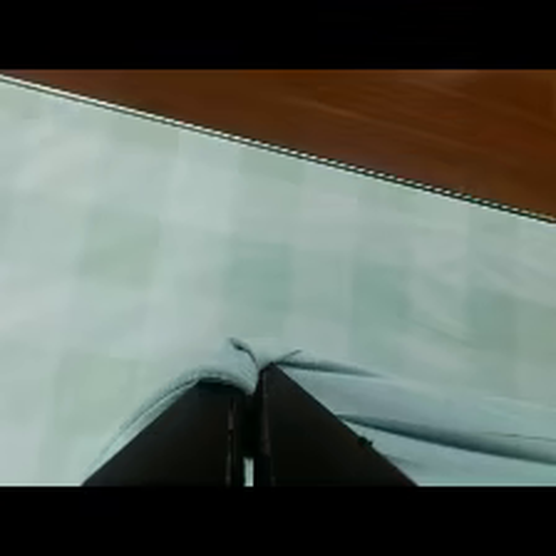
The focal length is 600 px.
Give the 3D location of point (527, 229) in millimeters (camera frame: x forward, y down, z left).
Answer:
(396, -39, -178)

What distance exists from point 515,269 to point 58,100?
0.296m

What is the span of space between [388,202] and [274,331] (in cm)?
11.3

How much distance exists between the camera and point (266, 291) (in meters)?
0.337

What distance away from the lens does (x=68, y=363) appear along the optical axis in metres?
0.301

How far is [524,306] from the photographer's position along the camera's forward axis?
0.378 m

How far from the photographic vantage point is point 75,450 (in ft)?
0.961

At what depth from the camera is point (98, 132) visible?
1.102 ft

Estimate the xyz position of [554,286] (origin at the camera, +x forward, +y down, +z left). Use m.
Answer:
(0.387, -0.001, -0.192)

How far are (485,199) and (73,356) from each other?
266 millimetres

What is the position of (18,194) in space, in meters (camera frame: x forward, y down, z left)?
(0.315, -0.049, 0.127)

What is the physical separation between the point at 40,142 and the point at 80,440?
160 mm

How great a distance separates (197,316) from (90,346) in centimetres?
5.8

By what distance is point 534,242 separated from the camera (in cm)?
39.5

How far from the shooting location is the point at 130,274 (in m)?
0.320

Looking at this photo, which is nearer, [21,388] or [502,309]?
[21,388]

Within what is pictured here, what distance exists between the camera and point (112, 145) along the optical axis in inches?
13.24

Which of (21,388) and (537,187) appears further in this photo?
(537,187)

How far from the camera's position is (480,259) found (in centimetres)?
37.9

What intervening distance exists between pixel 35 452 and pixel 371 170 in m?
0.245

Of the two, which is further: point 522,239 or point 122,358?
point 522,239
